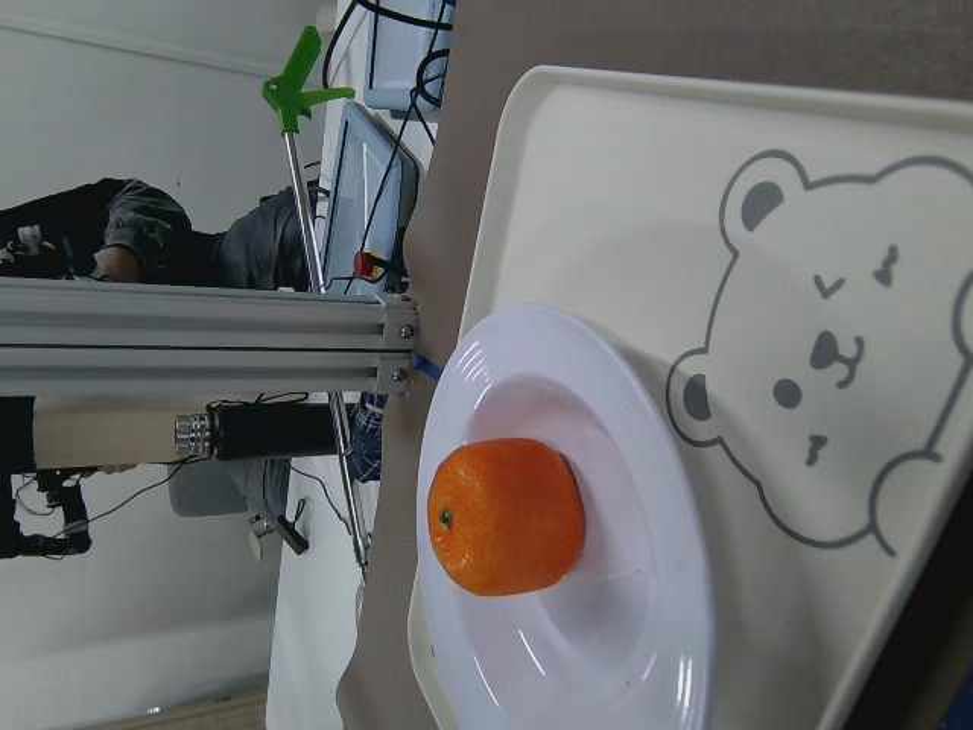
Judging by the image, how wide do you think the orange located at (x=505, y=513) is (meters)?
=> Approximately 0.067 meters.
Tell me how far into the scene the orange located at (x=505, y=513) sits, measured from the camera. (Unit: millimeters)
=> Around 289 millimeters.
